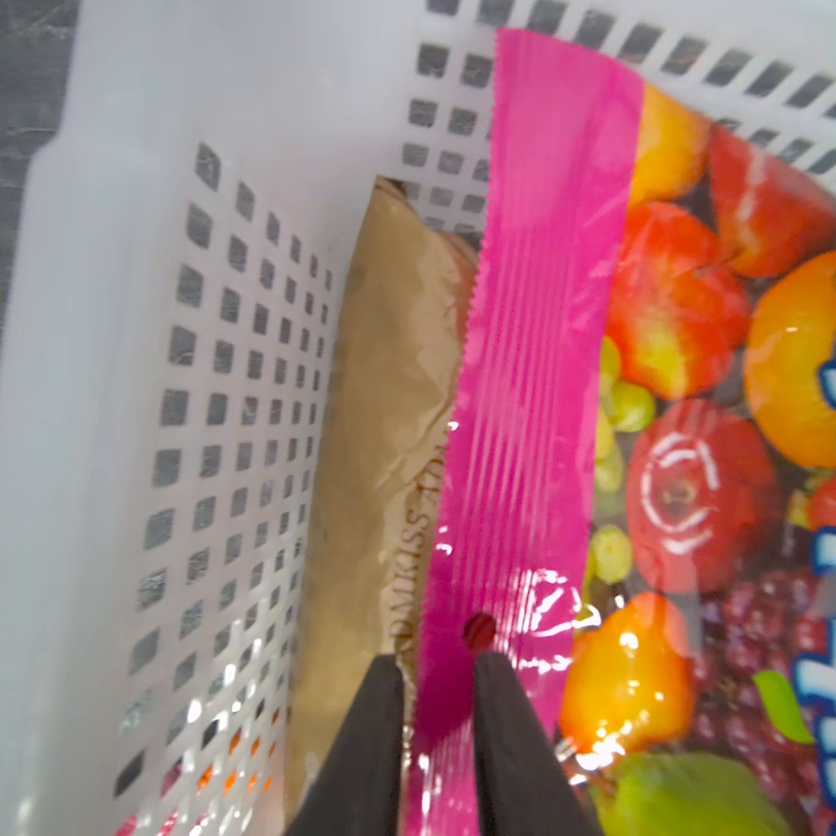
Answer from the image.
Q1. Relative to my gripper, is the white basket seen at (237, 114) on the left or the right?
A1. With the gripper as reference, the white basket sits to the left.

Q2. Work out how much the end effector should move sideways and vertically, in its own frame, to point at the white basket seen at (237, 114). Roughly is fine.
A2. Aligning the claw with the white basket seen at (237, 114) in the gripper frame takes 35 millimeters left and 95 millimeters up.

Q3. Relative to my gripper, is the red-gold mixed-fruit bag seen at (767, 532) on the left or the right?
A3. With the gripper as reference, the red-gold mixed-fruit bag sits to the right.

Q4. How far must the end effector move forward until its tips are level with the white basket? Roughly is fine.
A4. The fingertips would come level with the white basket after a forward move of 36 millimeters.

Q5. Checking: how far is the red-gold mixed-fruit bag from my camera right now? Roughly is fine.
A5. Looking through the camera, the red-gold mixed-fruit bag is about 110 millimeters away.

